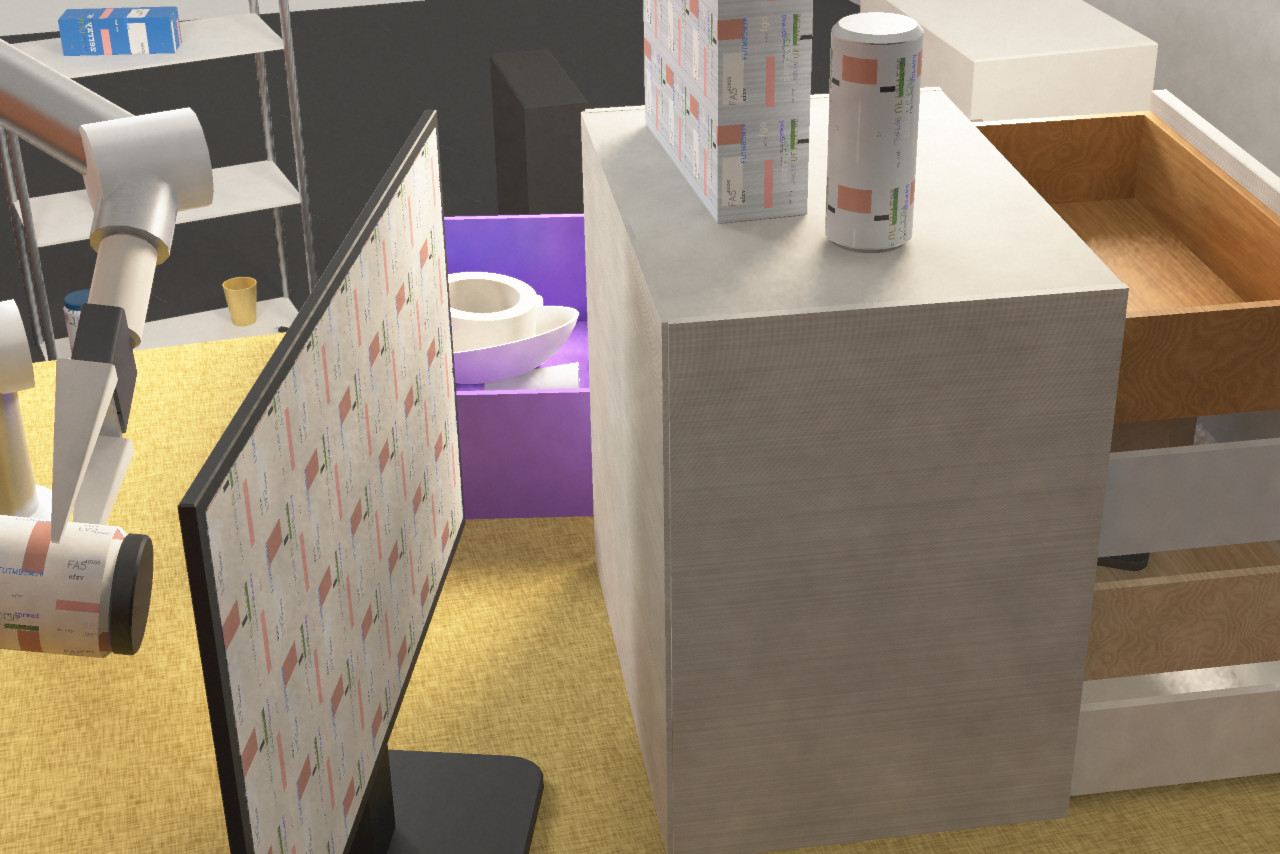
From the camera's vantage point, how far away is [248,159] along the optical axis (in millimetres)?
4824

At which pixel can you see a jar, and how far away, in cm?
[73,588], 119.4 cm

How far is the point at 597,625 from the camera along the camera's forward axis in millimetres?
1467

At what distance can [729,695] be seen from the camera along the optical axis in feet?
3.83

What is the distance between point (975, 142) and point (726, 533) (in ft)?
1.20

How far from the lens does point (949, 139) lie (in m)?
1.30

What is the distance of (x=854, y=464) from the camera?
110.2 cm

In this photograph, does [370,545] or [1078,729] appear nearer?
[370,545]

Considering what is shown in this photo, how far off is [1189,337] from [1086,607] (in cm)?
18.4

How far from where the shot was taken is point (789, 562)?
112.8 cm

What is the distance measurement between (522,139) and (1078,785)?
8.729ft

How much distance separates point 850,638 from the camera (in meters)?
1.16

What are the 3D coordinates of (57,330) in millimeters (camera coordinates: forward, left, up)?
(3921, 1217, 202)

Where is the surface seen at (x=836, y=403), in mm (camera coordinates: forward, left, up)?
(1081, -113, 14)

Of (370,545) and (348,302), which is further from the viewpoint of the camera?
(370,545)

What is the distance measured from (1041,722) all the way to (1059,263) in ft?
1.01

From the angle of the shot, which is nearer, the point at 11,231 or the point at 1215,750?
the point at 1215,750

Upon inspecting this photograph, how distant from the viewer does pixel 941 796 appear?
123.2 cm
